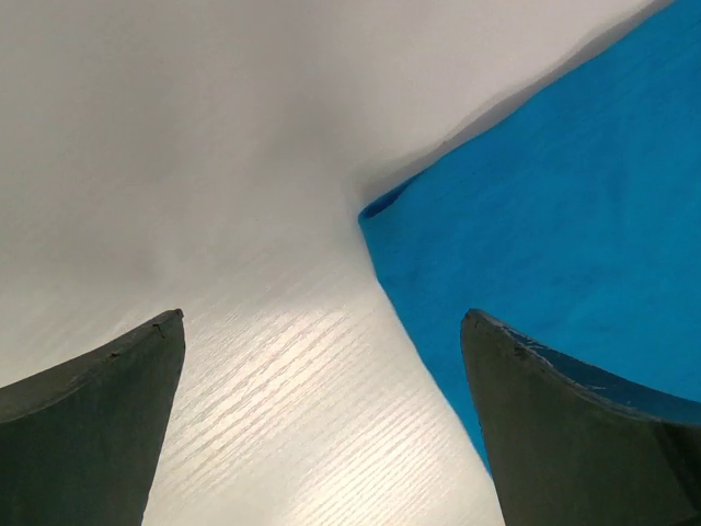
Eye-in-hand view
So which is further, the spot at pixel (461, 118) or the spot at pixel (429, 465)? spot at pixel (429, 465)
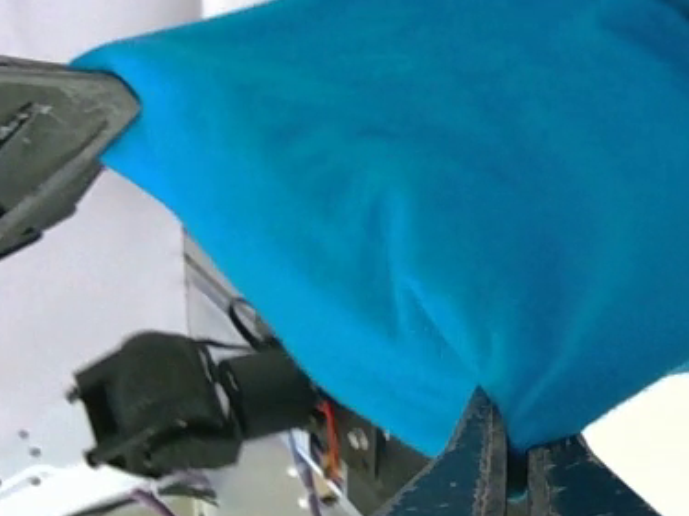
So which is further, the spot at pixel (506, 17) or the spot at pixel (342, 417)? spot at pixel (342, 417)
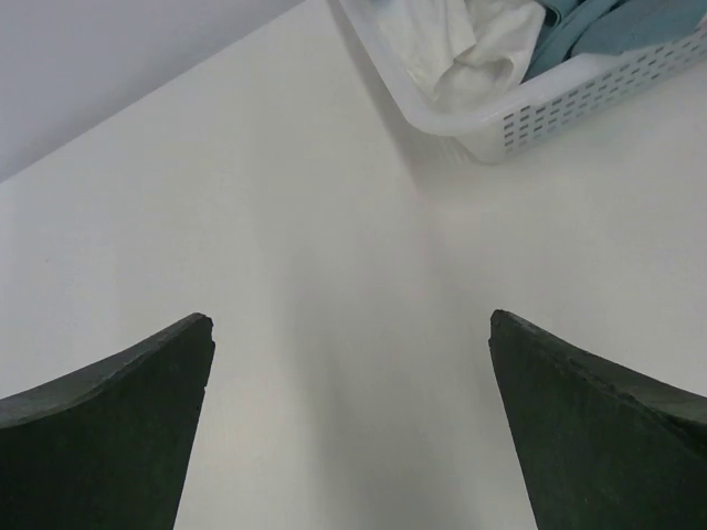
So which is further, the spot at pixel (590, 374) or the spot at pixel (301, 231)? spot at pixel (301, 231)
